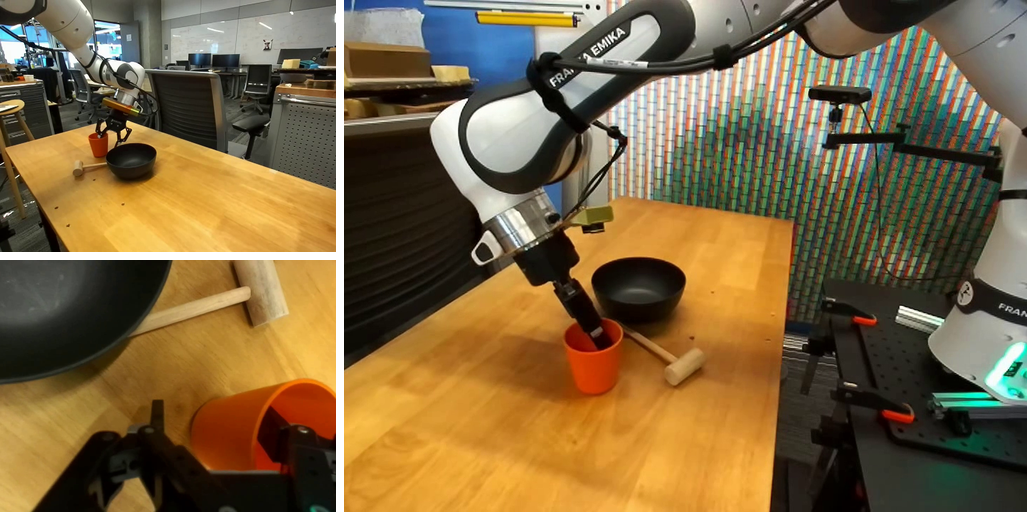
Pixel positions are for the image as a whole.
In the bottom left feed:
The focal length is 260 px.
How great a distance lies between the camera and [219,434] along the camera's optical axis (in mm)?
162

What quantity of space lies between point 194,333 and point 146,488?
138mm

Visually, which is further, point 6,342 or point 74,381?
point 74,381

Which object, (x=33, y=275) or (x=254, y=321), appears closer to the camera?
(x=33, y=275)

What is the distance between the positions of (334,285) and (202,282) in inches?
6.62

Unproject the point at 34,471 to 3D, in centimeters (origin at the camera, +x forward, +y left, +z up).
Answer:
(16.5, 8.6, -5.6)

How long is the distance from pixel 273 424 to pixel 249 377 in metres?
0.102

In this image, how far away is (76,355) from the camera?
12.6 centimetres

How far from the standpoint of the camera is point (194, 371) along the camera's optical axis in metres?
0.215

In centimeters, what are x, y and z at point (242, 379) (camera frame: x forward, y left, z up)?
(23.3, -6.7, 0.6)

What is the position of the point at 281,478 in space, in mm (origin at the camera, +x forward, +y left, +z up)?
(93, -41, -34)

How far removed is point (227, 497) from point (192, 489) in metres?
0.010

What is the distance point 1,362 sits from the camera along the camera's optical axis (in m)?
0.130

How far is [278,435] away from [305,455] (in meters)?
0.036

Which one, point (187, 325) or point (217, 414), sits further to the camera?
point (187, 325)

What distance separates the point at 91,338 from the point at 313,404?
0.472ft

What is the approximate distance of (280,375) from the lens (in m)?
0.251

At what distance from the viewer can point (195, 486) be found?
0.257 ft

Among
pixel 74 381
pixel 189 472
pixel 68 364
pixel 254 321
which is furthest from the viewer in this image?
pixel 254 321

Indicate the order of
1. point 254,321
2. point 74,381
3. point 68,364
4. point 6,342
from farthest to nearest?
point 254,321 → point 74,381 → point 6,342 → point 68,364

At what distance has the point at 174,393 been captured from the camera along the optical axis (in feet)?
0.676

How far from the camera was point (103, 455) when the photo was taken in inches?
4.02

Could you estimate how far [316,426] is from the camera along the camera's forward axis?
0.565 ft
